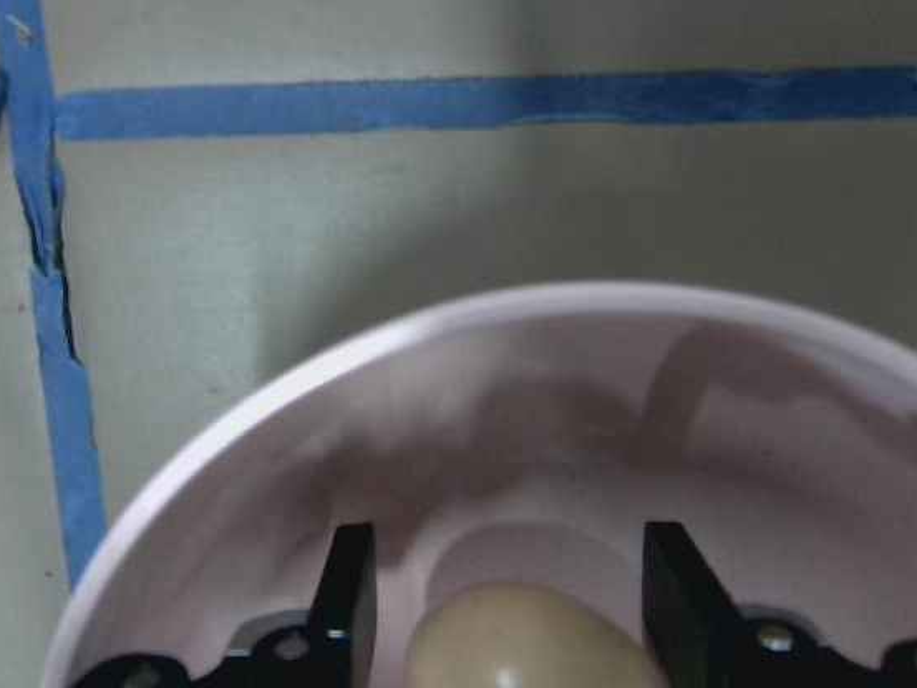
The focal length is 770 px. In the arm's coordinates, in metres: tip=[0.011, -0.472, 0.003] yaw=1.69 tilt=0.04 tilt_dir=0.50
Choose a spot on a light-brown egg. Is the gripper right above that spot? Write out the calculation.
Light-brown egg: pixel (526, 647)
Where the gripper would land: (506, 568)
Offset right in the image ≈ 0.003 m
Offset up in the image ≈ -0.008 m
Image right, in the arm's axes = (cos(yaw), sin(yaw)) = (cos(1.69), sin(1.69)) = (-0.119, 0.993)
Image up, in the arm's axes = (-sin(yaw), cos(yaw)) = (-0.993, -0.119)
Move = offset right × image right + offset up × image up = 0.003 × (-0.119, 0.993) + (-0.008) × (-0.993, -0.119) = (0.008, 0.004) m
Goal = tip + move = (0.011, -0.472) + (0.008, 0.004) = (0.019, -0.468) m
Distance to move = √(0.008² + 0.004²) = 0.009 m
Lined up (within 0.02 m)? 0.009 < 0.02, so yes
